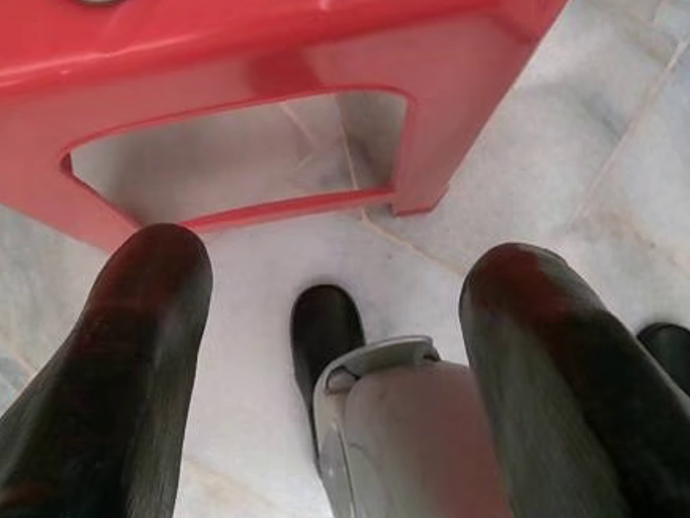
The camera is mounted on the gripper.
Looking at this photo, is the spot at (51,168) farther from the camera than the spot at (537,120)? nope
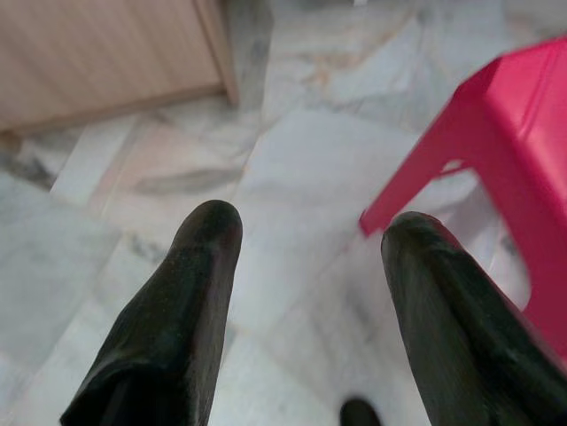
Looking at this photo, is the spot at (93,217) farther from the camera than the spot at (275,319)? yep
